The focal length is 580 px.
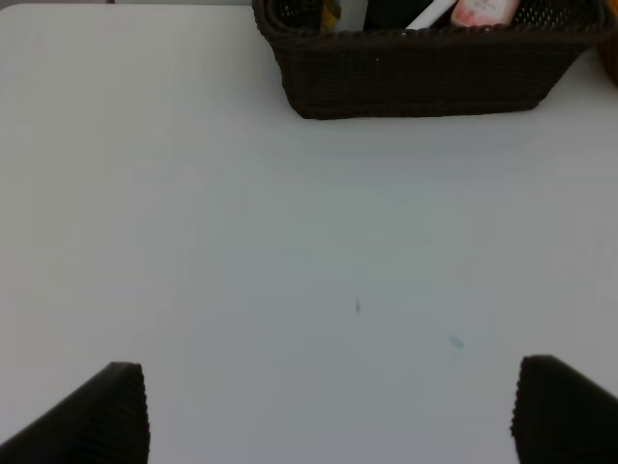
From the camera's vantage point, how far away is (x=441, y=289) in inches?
16.62

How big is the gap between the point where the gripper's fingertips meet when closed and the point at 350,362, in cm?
26.7

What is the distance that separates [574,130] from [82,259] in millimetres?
428

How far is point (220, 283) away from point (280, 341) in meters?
0.06

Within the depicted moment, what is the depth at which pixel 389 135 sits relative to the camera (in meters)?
0.52

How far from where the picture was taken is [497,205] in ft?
1.55

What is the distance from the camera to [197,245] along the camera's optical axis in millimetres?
436

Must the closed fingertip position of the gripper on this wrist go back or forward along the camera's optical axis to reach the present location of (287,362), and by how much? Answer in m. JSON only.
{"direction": "forward", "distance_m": 0.259}

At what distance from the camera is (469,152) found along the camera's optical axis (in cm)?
50.9

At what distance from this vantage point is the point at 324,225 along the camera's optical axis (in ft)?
1.49

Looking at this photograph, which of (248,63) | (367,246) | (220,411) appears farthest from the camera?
(248,63)

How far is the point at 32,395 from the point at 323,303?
0.19 meters

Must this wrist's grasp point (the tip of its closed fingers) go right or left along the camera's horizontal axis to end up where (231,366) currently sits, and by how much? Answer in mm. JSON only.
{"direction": "left", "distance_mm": 57}

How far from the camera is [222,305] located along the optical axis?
0.41 meters

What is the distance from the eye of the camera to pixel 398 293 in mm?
419

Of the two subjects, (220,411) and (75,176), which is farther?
(75,176)

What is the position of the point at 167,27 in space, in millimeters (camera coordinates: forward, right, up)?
(599, -149, 210)

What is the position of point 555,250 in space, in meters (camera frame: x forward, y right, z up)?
(0.446, 0.182, -0.012)

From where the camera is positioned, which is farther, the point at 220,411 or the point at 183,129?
the point at 183,129

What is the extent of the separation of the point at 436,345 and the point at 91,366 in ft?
0.74

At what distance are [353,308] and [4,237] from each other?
0.26 meters

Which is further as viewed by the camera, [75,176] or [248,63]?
[248,63]

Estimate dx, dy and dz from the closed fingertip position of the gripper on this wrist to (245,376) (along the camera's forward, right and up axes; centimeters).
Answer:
(25.1, -4.7, -6.0)

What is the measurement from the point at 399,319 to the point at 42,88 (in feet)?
1.24

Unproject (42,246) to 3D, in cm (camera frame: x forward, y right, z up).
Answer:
(42.8, -19.7, -0.8)

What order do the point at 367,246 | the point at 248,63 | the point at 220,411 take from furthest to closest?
1. the point at 248,63
2. the point at 367,246
3. the point at 220,411

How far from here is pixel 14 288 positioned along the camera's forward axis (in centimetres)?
40.5
